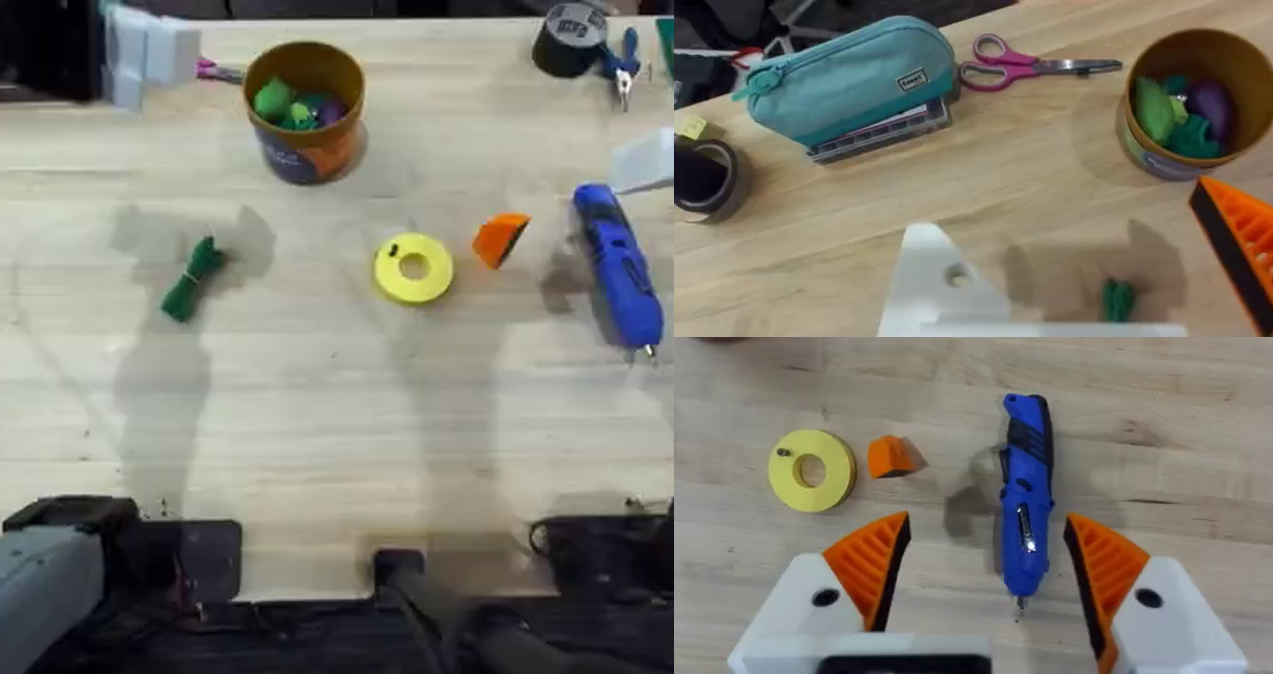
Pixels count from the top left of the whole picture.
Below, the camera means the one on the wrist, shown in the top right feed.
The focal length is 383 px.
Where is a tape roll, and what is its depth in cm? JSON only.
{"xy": [704, 180], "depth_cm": 51.2}
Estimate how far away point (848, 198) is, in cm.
52.3
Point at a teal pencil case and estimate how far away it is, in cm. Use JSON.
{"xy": [847, 78], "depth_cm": 44.1}
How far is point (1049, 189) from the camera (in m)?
0.485
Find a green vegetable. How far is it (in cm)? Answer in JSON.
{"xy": [1119, 300], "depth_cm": 42.1}
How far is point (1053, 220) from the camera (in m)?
0.471
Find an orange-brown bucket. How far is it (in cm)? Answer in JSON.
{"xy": [1200, 100], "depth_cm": 43.6}
